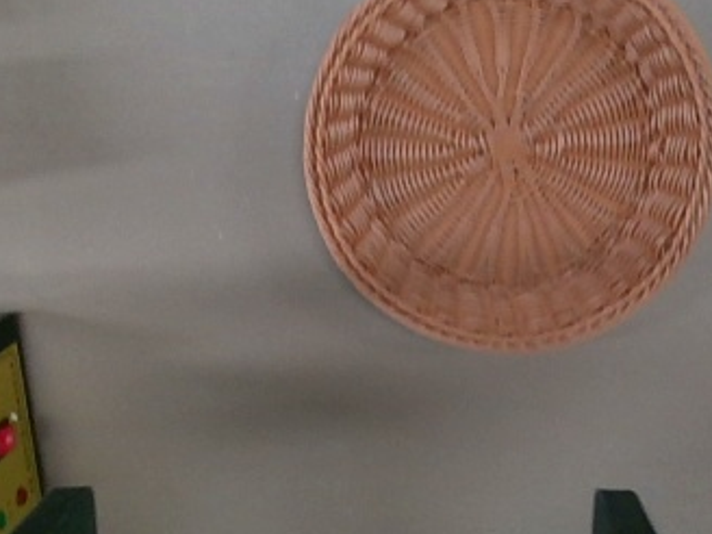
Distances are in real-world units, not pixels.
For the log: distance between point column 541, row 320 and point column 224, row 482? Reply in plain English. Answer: Straight line: 301 mm.
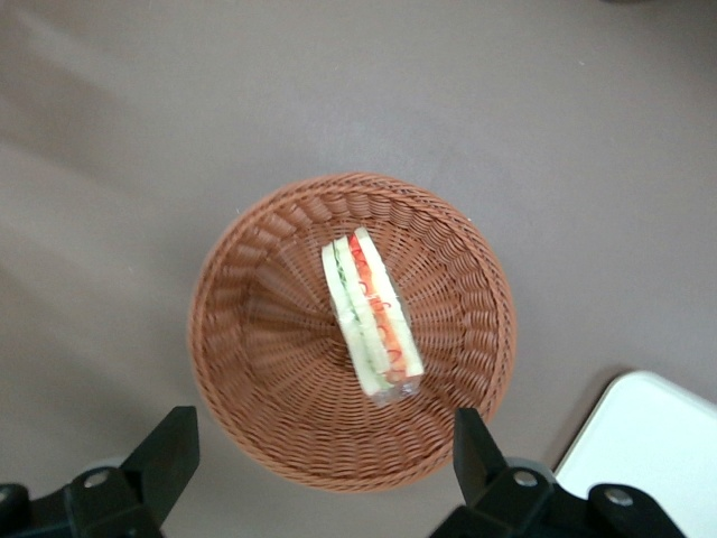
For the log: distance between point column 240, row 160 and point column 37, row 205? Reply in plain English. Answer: Straight line: 209 mm.
